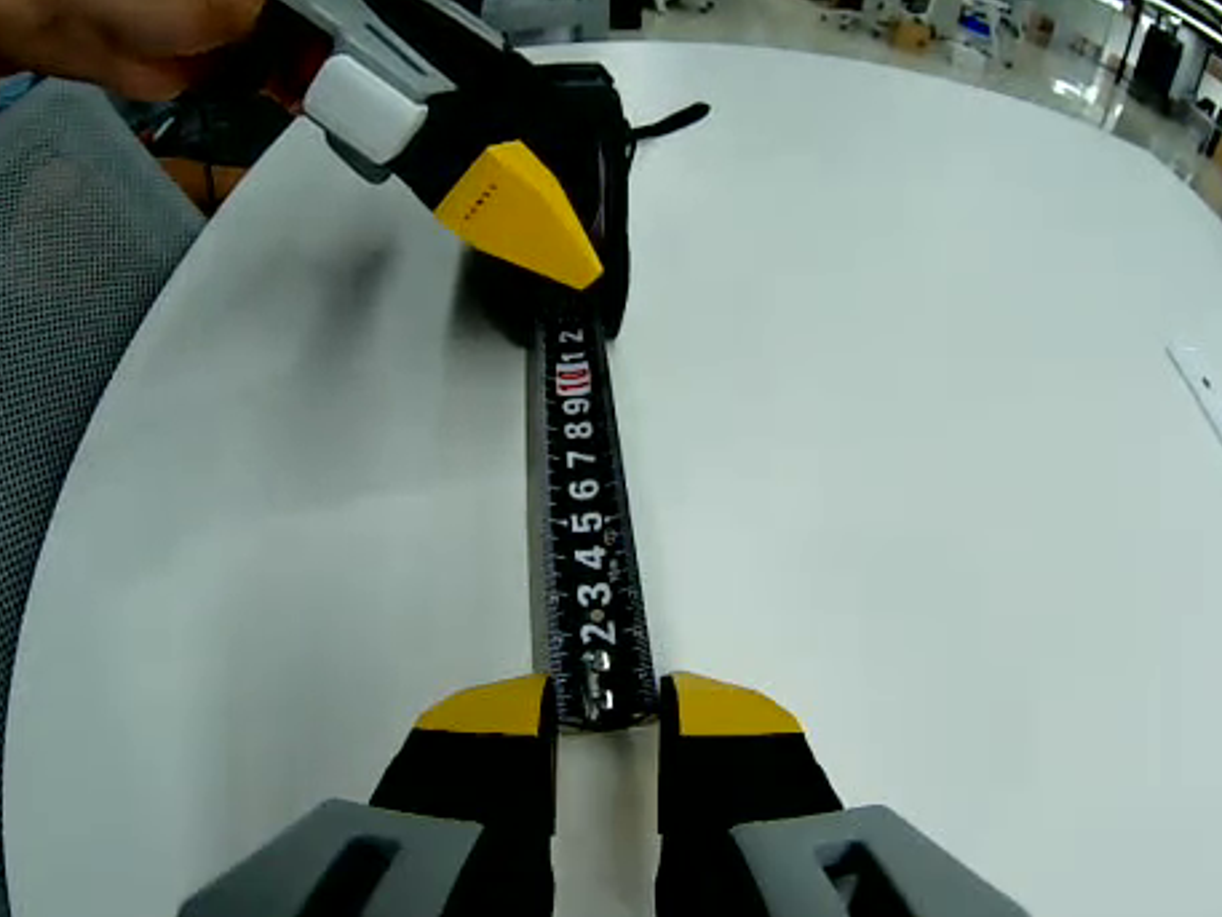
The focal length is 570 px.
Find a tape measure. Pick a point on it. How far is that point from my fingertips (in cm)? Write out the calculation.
Where the fingertips would meet: at (631, 656), depth ≈ 12.5 cm
Tape measure: at (594, 610), depth ≈ 11.9 cm
Forward = object depth - fingertip depth = 11.9 - 12.5 = -0.6 cm
Right of the fingertips ≈ -0.8 cm
Down from the fingertips ≈ -1.5 cm
Total distance = √(forward² + right² + down²) = √((-0.6)² + (-0.8)² + (-1.5)²) = 1.8 cm
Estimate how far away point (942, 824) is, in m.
0.098
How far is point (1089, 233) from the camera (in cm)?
29.7
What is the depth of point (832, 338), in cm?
20.8
